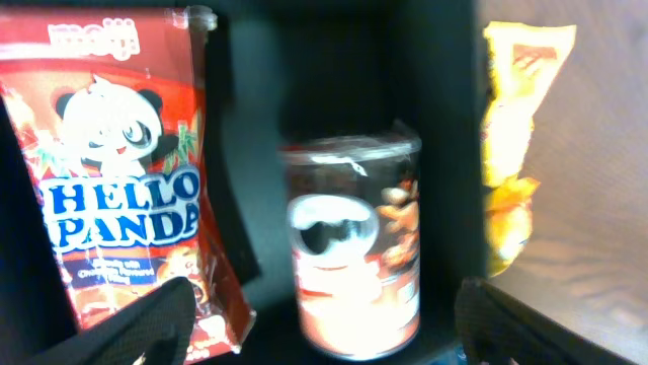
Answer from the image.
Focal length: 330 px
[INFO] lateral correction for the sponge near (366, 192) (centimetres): Not in frame.
